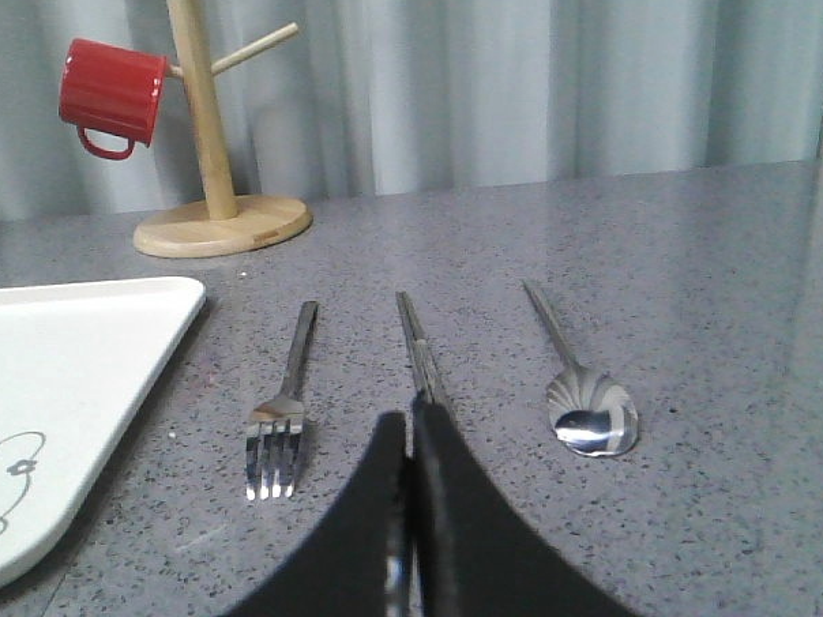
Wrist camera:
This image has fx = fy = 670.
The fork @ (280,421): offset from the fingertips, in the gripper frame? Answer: 57 millimeters to the left; 91 millimeters down; 152 millimeters forward.
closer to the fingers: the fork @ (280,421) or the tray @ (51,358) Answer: The fork.
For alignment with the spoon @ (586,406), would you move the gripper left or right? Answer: Right.
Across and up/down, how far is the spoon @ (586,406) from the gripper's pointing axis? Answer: 79 millimeters to the right; 90 millimeters down.
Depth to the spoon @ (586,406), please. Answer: Approximately 301 millimeters.
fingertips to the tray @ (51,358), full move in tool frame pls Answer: 203 millimeters to the left; 108 millimeters down; 242 millimeters forward.
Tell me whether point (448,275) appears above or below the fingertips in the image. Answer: Above.
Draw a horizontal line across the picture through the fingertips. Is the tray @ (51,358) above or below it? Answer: Above.
